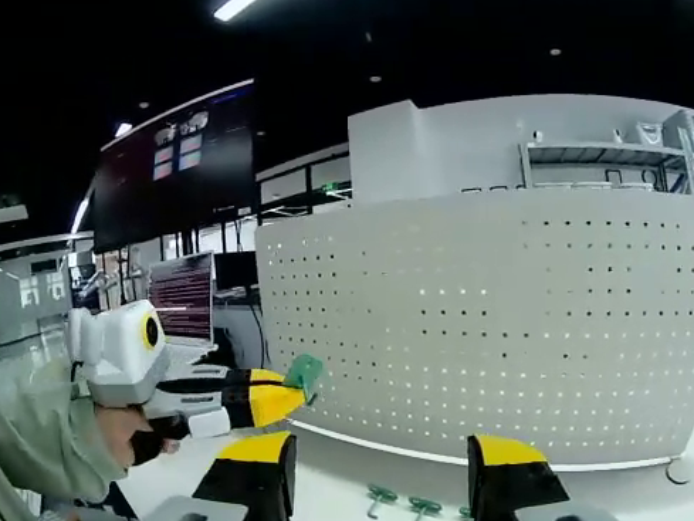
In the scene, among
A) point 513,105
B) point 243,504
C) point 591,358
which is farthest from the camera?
point 513,105

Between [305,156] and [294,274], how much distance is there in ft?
13.628

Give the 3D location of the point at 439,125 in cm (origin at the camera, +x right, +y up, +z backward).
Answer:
(89.0, 139.1, -273.0)

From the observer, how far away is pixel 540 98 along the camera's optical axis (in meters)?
2.151

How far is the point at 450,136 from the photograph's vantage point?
2.671 m

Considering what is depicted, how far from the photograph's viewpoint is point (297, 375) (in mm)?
217

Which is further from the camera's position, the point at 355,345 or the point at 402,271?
the point at 355,345

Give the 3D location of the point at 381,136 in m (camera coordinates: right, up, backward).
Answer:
(0.322, 1.273, -2.888)

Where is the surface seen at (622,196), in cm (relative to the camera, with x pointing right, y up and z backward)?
(29.7, 8.4, -22.2)

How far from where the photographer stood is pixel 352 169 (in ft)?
10.042

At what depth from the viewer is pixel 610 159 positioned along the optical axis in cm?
172.5

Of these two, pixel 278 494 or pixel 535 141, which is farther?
pixel 535 141

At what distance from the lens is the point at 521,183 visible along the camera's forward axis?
2332 mm

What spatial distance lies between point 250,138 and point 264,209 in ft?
14.332

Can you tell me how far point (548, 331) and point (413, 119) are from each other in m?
2.882

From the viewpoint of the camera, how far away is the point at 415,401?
37.2cm

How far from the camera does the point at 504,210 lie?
0.300 m

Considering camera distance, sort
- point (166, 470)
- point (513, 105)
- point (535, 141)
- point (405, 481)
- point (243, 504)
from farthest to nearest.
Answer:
point (513, 105) → point (535, 141) → point (166, 470) → point (405, 481) → point (243, 504)

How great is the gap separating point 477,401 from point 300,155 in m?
4.331

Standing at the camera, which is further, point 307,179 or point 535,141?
point 307,179

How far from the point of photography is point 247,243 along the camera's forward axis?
16.132 ft

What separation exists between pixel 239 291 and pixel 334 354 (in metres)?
2.632

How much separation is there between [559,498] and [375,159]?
10.120 ft
